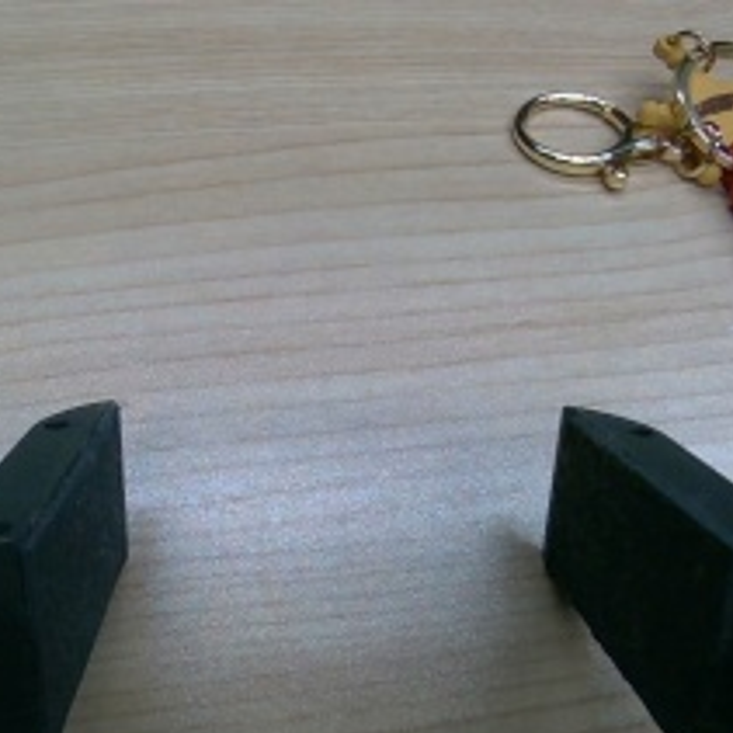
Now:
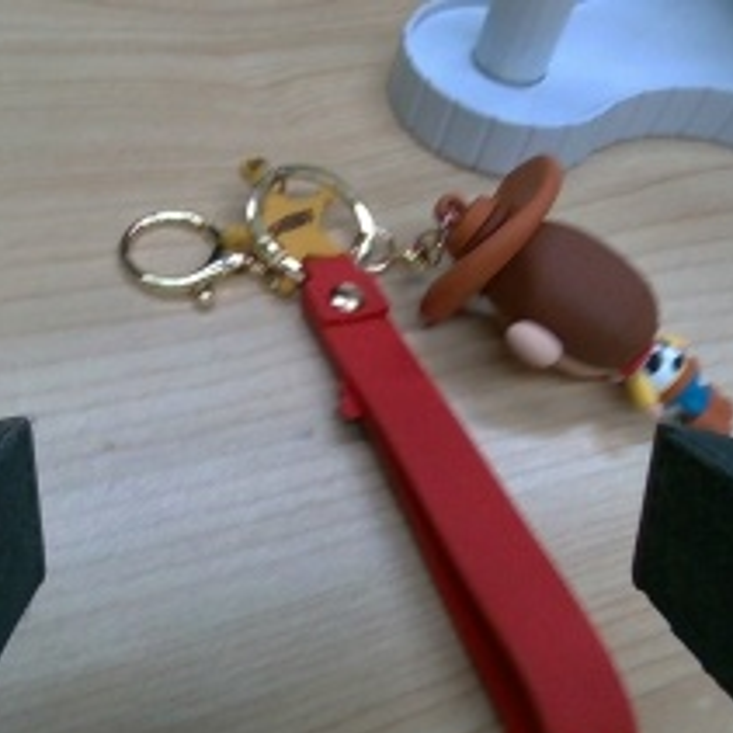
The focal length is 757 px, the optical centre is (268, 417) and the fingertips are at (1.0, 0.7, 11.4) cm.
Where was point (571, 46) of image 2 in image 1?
out of view
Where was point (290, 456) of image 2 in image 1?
[730, 353]
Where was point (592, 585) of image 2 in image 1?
out of view
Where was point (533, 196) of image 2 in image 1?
out of view
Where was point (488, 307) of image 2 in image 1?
out of view
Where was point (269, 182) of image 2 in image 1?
[697, 57]
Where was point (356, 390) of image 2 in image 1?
out of view
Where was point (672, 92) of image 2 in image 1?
out of view
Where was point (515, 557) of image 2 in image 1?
out of view
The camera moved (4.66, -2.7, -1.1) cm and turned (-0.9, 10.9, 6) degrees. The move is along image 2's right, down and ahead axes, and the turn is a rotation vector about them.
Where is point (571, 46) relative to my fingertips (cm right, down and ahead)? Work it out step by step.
Match in image 1: out of view, so can't triangulate
Depth by eye ≈ 20.6 cm
Right of the camera = (x − centre x) × depth ÷ focal length = (571 − 268) × 20.6 ÷ 757 = 8.2 cm
Down from the camera = (y − centre y) × depth ÷ focal length = (46 − 417) × 20.6 ÷ 757 = -10.1 cm
Offset = (right, down, depth) − fingertips = (8.2, -10.1, 20.6) − (1.0, 0.7, 11.4) = (7.2, -10.8, 9.2) cm
Is that point where the fingertips would close? no
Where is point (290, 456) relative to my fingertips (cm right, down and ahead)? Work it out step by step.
Match in image 1: (730, 353)
Lens distortion: small
Without the rotation = (730, 353) rotated by (0.9, -10.9, -6) degrees = (543, 310)
Parallax in x = 543 − 290 = 253 px
Pixels from centre = 543 − 268 = 275 px
Depth = (focal length × move right − pixels from centre × move ahead) ÷ parallax = (757 × 4.66 − 275 × (-1.1)) ÷ 253 = (3527.62 − (-302.5)) ÷ 253 = 3830.12 ÷ 253 = 15.1 cm
Right of the camera = (x − centre x) × depth ÷ focal length = (290 − 268) × 15.1 ÷ 757 = 0.4 cm
Down from the camera = (y − centre y) × depth ÷ focal length = (456 − 417) × 15.1 ÷ 757 = 0.8 cm
Offset = (right, down, depth) − fingertips = (0.4, 0.8, 15.1) − (1.0, 0.7, 11.4) = (-0.6, 0.1, 3.7) cm
Is that point where the fingertips would close? no
